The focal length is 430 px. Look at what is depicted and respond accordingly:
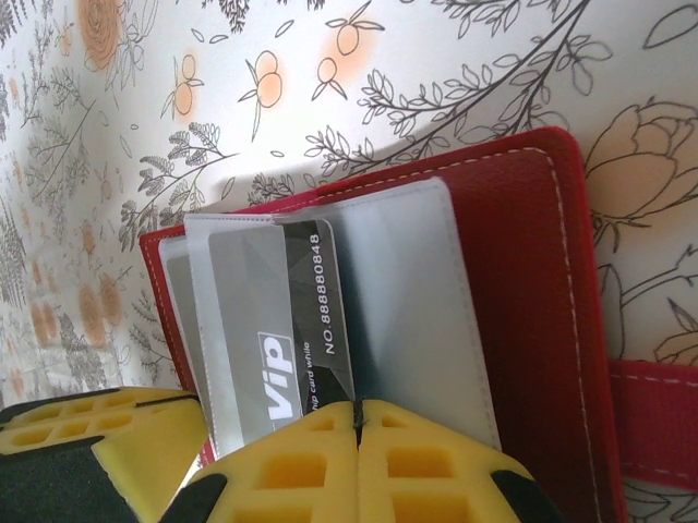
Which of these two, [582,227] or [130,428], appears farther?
[130,428]

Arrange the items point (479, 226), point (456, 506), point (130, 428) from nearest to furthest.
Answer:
point (456, 506)
point (479, 226)
point (130, 428)

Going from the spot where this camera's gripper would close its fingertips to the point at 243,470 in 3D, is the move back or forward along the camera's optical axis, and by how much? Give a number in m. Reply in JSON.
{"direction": "back", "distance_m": 0.029}

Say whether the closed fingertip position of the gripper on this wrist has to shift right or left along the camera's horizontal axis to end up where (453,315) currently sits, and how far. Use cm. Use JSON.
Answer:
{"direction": "right", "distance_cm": 1.7}

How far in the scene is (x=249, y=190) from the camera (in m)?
0.134

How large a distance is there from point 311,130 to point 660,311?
86 mm

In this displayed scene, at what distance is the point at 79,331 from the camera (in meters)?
0.289

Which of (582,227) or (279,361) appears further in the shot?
(279,361)

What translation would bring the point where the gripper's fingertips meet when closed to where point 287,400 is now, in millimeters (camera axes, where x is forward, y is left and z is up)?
(14, 18, 0)

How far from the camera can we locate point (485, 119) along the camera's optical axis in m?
0.081

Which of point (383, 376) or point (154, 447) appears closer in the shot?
point (383, 376)

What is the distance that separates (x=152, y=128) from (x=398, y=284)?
0.136 m

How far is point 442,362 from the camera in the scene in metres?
0.080

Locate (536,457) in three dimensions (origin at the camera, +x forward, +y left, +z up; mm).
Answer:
(81, -35, -38)

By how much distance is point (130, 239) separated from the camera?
20.2 cm

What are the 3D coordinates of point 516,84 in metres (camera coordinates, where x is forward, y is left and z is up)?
(0.076, -0.030, 0.032)

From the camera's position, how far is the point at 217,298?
0.121 meters

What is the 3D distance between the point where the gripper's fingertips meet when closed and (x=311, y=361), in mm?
17

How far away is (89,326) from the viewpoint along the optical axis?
0.269 meters

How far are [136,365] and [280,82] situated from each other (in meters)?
0.180

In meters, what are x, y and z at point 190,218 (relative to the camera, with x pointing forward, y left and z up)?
(0.125, 0.048, 0.013)

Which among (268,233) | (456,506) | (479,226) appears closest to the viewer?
(456,506)

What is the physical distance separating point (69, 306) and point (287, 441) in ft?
0.938

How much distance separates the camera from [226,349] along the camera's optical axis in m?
0.124

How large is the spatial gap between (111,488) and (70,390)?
0.844ft

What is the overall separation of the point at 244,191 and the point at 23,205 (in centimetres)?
28.8

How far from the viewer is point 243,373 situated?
0.393 ft
